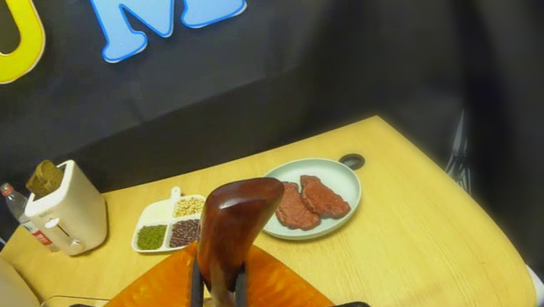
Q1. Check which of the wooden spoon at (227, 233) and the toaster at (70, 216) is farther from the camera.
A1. The toaster.

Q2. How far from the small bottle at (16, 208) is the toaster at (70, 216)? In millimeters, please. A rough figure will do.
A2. 164 mm.

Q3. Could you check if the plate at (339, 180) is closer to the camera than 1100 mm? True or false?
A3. True.

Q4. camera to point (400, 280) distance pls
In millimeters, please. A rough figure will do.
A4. 308 mm.

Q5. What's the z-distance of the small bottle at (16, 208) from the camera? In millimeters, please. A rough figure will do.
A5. 397 mm.

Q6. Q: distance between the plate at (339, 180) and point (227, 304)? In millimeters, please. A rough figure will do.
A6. 413 mm.

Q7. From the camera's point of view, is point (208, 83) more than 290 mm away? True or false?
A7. True.

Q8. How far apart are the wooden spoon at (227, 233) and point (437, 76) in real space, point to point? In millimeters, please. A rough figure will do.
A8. 781 mm.

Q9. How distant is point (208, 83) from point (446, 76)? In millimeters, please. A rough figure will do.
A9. 665 mm.

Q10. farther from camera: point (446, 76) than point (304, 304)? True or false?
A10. True.

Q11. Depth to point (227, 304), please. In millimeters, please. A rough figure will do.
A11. 119 mm.

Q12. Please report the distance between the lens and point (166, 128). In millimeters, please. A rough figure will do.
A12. 641 mm.

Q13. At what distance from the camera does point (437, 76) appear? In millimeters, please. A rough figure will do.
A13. 637 mm.

